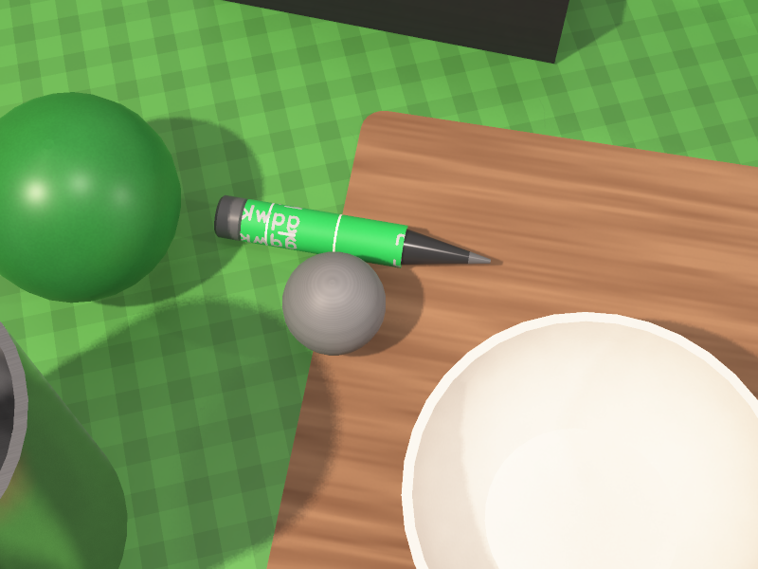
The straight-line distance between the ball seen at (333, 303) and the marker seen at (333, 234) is 3.7 cm.
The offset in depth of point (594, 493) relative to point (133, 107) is -6.3 cm.
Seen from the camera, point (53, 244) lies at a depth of 34.4 cm.
